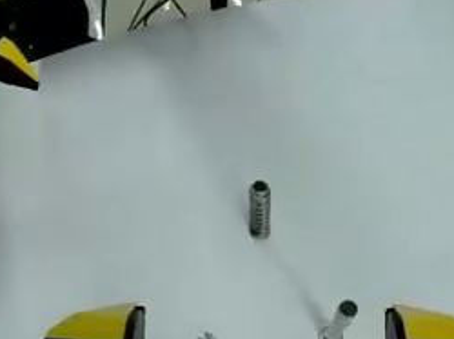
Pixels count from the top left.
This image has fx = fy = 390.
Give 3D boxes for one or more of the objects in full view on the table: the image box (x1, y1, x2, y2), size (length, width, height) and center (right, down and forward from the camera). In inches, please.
1. metal spring: [249, 179, 271, 239]; [0.5, 0.4, 2.2]; [1.0, 1.3, 11.3] in

